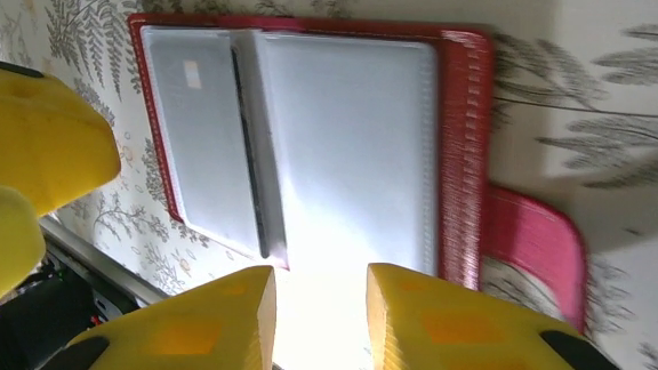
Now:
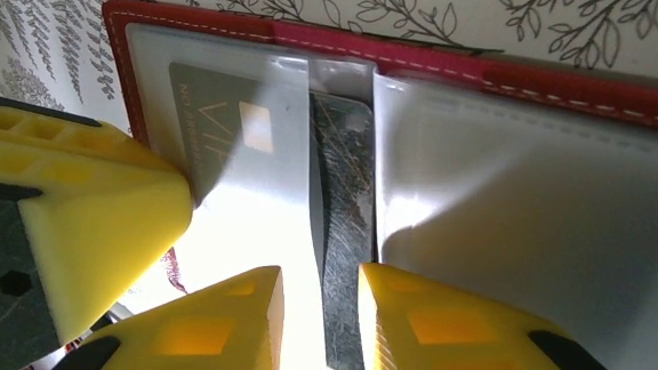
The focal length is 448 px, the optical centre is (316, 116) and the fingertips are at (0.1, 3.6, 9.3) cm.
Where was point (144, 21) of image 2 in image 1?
[150, 24]
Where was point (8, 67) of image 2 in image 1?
[73, 86]
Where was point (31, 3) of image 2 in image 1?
[92, 35]
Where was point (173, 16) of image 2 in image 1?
[165, 19]
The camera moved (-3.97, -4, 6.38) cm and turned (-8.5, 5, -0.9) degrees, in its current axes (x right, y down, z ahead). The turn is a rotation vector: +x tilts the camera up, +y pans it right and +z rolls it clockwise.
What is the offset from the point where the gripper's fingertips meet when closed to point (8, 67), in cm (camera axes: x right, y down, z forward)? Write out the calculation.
In image 1: (73, 86)
Lens distortion: small
Without the rotation = (73, 86) rotated by (8.5, -5, 0.9) degrees = (14, 10)
Parallax in y = 10 - 67 = -57 px
Pixels from centre = 10 - 116 = -106 px
Depth = (focal length * move down - pixels from centre * move ahead) / parallax = (448 * (-4) - (-106) * 6.38) / (-57) = (-1792 - (-676.28)) / (-57) = -1115.72 / (-57) = 19.6 cm
Right of the camera ~ -13.7 cm
Down from the camera ~ -2.1 cm
From the fingertips = (right, down, depth) - fingertips = (-13.7, -2.1, 19.6) - (0.1, 3.6, 9.3) = (-13.8, -5.7, 10.3) cm
Between the fingers? no
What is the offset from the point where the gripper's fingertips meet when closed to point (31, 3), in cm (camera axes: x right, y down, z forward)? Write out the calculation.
In image 1: (92, 35)
Lens distortion: small
Without the rotation = (92, 35) rotated by (8.5, -5, 0.9) degrees = (32, -46)
Parallax in y = -46 - 3 = -49 px
Pixels from centre = -46 - 116 = -162 px
Depth = (focal length * move down - pixels from centre * move ahead) / parallax = (448 * (-4) - (-162) * 6.38) / (-49) = (-1792 - (-1033.56)) / (-49) = -758.44 / (-49) = 15.5 cm
Right of the camera = (x - centre x) * depth / focal length = (31 - 316) * 15.5 / 448 = -9.9 cm
Down from the camera = (y - centre y) * depth / focal length = (3 - 116) * 15.5 / 448 = -3.9 cm
From the fingertips = (right, down, depth) - fingertips = (-9.9, -3.9, 15.5) - (0.1, 3.6, 9.3) = (-10.0, -7.5, 6.2) cm
Between the fingers? no
